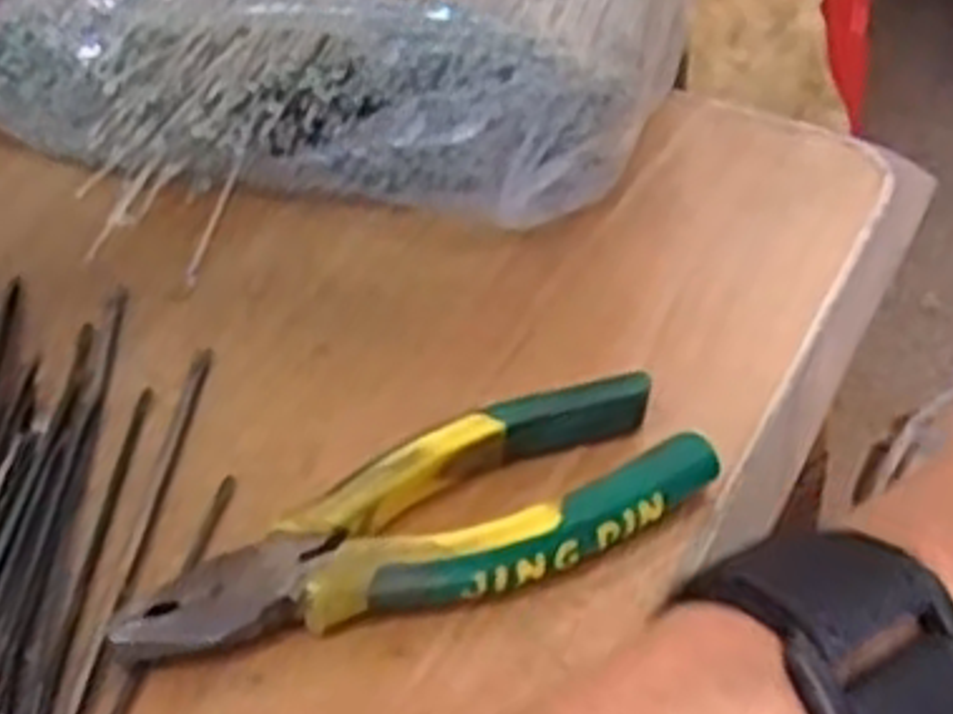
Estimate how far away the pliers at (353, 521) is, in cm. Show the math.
Opposite edges: (119, 660), (694, 432)
Real span across the view ~ 15.7 cm
Apparent span = sqrt((694 - 119)**2 + (660 - 432)**2) = 619 px
Focal length ~ 1480 px
Depth = focal length * real span / apparent span = 1480 * 15.7 / 619 = 37.5 cm
